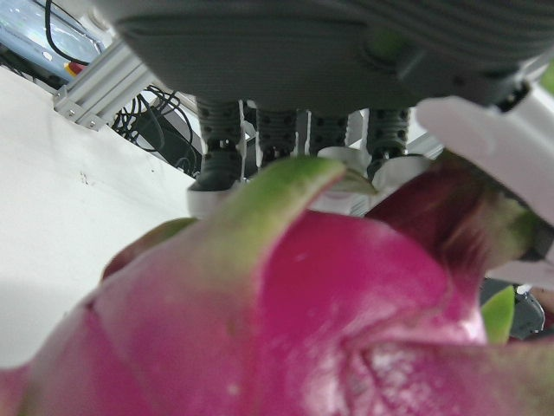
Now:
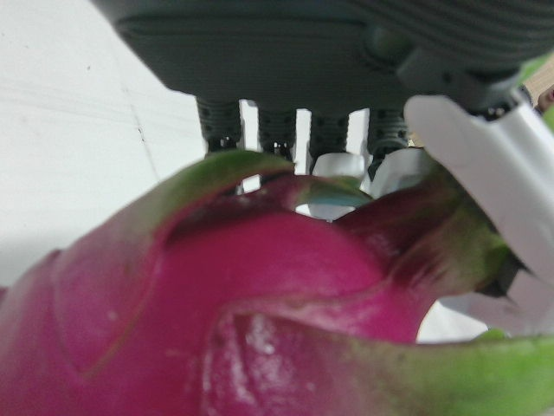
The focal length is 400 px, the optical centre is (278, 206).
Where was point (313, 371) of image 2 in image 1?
moved
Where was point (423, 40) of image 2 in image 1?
on the gripper
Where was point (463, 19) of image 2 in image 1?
on the gripper
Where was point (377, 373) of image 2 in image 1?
moved
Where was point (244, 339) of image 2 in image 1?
moved
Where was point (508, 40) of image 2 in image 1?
on the gripper
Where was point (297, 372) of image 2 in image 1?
moved
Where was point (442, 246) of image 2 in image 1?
moved
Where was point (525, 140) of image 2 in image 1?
moved
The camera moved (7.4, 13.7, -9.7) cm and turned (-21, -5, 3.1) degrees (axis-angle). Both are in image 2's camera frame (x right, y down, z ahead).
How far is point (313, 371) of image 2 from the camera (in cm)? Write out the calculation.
In image 1: it moved, so can't triangulate
Depth ≈ 6.9 cm
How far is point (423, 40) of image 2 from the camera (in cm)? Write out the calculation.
In image 1: it moves with the camera, so can't triangulate
Depth ≈ 6.4 cm
